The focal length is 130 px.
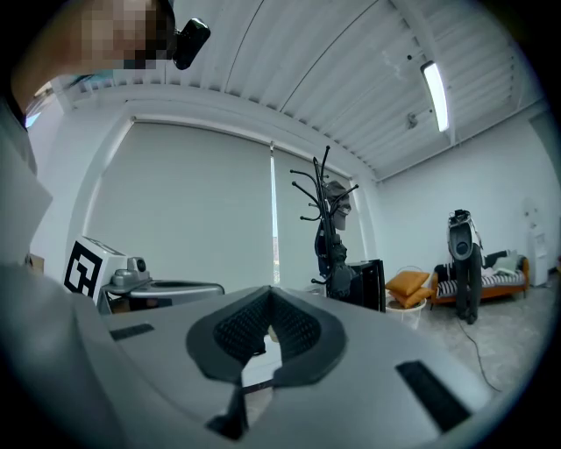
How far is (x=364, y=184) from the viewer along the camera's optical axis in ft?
7.030

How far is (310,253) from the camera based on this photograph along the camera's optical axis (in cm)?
142.3

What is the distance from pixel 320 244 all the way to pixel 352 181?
2181 mm

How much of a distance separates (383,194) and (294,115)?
2.471 m

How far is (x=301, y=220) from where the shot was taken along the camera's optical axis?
145.8 cm

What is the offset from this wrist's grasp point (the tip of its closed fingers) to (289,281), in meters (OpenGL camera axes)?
(0.134, -0.499, -1.117)

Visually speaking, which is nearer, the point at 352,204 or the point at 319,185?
the point at 319,185

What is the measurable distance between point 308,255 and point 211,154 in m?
1.447

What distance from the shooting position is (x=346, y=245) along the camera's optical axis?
1.790 meters

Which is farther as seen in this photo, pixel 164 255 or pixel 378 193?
pixel 378 193

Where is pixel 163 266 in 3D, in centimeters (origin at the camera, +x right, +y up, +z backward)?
(-82.6, -30.6, -76.9)

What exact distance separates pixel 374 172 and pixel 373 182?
0.300m

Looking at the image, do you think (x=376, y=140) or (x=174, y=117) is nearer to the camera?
(x=174, y=117)

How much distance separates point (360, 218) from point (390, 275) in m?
1.343

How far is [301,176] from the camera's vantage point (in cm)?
161.8

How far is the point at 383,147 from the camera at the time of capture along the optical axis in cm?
179.2

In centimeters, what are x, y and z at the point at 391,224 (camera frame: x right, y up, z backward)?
(241.8, -1.3, -227.6)

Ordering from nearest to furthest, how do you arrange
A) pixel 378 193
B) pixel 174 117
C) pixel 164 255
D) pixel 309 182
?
pixel 164 255
pixel 174 117
pixel 309 182
pixel 378 193

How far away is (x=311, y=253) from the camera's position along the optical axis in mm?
1428

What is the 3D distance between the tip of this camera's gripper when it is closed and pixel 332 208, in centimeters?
64.1

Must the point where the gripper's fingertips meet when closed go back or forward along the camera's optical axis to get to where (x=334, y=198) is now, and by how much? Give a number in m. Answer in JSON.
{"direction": "forward", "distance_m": 0.553}

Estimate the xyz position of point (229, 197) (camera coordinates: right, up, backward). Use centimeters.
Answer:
(-42.3, 23.8, -113.2)

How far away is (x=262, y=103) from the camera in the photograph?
1.220 metres

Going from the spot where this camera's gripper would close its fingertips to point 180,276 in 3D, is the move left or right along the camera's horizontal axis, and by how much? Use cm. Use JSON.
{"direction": "left", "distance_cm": 70.3}

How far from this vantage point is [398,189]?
2197 mm

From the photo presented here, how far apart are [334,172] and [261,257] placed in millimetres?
1840

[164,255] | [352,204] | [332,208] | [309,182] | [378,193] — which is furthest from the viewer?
[378,193]
